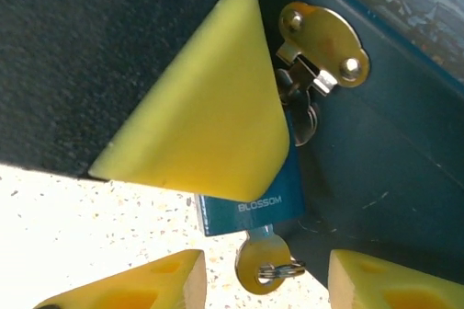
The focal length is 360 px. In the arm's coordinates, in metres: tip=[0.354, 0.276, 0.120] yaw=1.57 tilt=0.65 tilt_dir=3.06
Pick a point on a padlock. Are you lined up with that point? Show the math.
Padlock: at (254, 207)
Where the gripper would land if lowered vertically: (266, 264)
Gap right in the picture ≈ -0.003 m
Gap up in the picture ≈ 0.016 m
Picture right, in the arm's axes = (cos(yaw), sin(yaw)) = (cos(1.57), sin(1.57)) = (0.001, 1.000)
Picture up, in the arm's axes = (-sin(yaw), cos(yaw)) = (-1.000, 0.001)
Move = gap right × picture right + gap up × picture up = -0.003 × (0.001, 1.000) + 0.016 × (-1.000, 0.001) = (-0.016, -0.003) m
Goal = tip + move = (0.354, 0.276) + (-0.016, -0.003) = (0.338, 0.273) m
Length of the move = √((-0.016)² + (-0.003)²) = 0.016 m
Lined up (within 0.02 m)? 0.016 < 0.02, so yes
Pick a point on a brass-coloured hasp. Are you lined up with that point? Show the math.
Brass-coloured hasp: at (325, 47)
Where the gripper would land if lowered vertically: (266, 264)
Gap right in the picture ≈ 0.011 m
Gap up in the picture ≈ 0.047 m
Picture right, in the arm's axes = (cos(yaw), sin(yaw)) = (cos(1.57), sin(1.57)) = (0.001, 1.000)
Picture up, in the arm's axes = (-sin(yaw), cos(yaw)) = (-1.000, 0.001)
Move = gap right × picture right + gap up × picture up = 0.011 × (0.001, 1.000) + 0.047 × (-1.000, 0.001) = (-0.047, 0.011) m
Goal = tip + move = (0.354, 0.276) + (-0.047, 0.011) = (0.307, 0.287) m
Length of the move = √((-0.047)² + 0.011²) = 0.048 m
Lined up (within 0.02 m)? 0.048 ≥ 0.02, so no
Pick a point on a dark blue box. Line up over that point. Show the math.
Dark blue box: at (408, 175)
Where the gripper would land if lowered vertically: (266, 264)
Gap right in the picture ≈ 0.030 m
Gap up in the picture ≈ 0.022 m
Picture right, in the arm's axes = (cos(yaw), sin(yaw)) = (cos(1.57), sin(1.57)) = (0.001, 1.000)
Picture up, in the arm's axes = (-sin(yaw), cos(yaw)) = (-1.000, 0.001)
Move = gap right × picture right + gap up × picture up = 0.030 × (0.001, 1.000) + 0.022 × (-1.000, 0.001) = (-0.022, 0.030) m
Goal = tip + move = (0.354, 0.276) + (-0.022, 0.030) = (0.332, 0.306) m
Length of the move = √((-0.022)² + 0.030²) = 0.037 m
Lined up already (within 0.02 m)? 0.037 ≥ 0.02, so no
